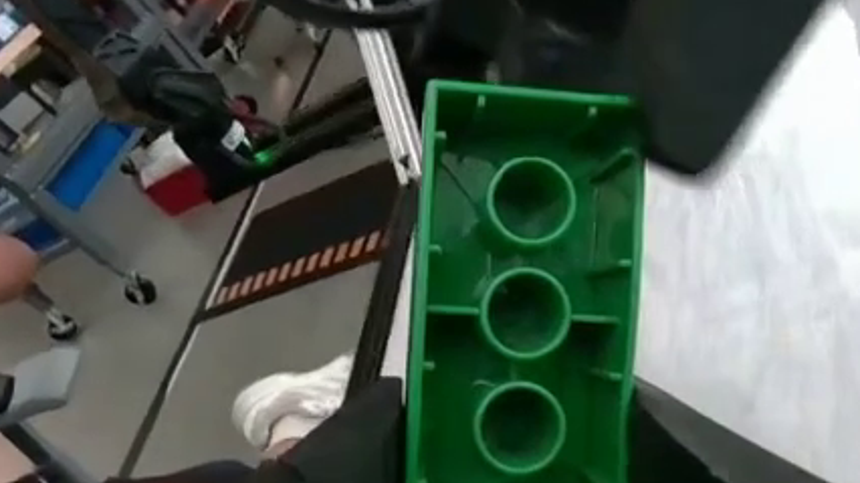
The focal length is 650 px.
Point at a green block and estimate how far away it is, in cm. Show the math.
Position in the image: (525, 287)
Opposite edges: (414, 310), (635, 321)
Span in pixels = √((635 − 414)² + (321 − 310)²) = 221 px
True span ≈ 3.3 cm
Depth = focal length × true span ÷ span in pixels = 650 × 3.3 ÷ 221 = 9.7 cm
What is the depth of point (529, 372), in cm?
10.1
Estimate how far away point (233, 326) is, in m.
1.976
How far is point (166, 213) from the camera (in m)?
2.927
